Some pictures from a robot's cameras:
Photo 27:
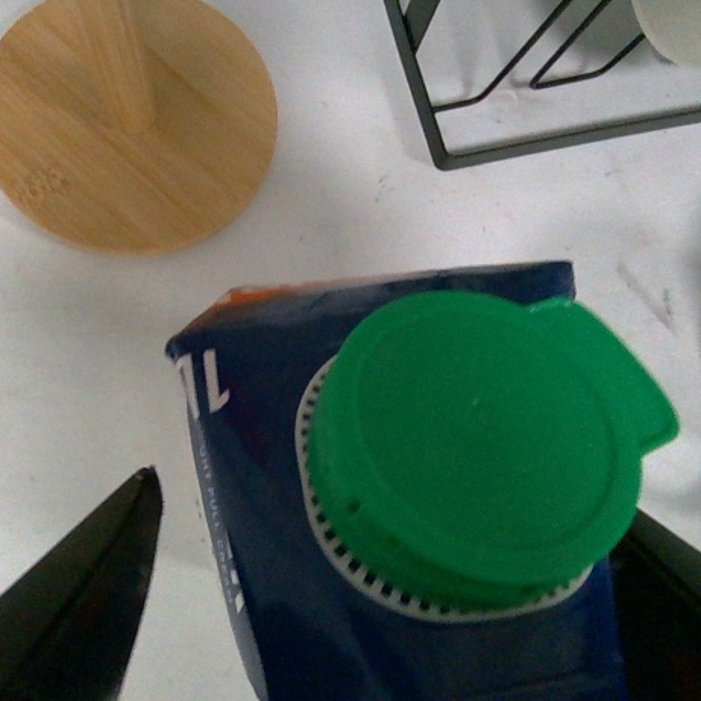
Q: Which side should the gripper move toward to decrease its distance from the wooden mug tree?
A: left
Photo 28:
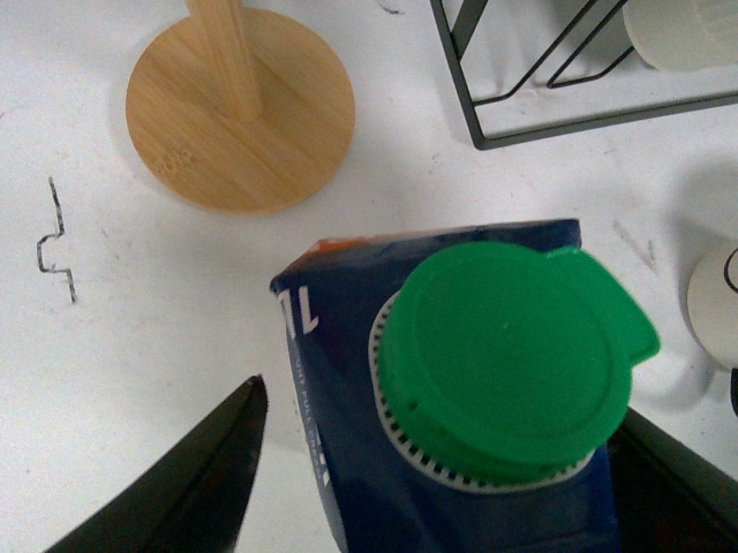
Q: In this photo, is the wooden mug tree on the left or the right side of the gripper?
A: left
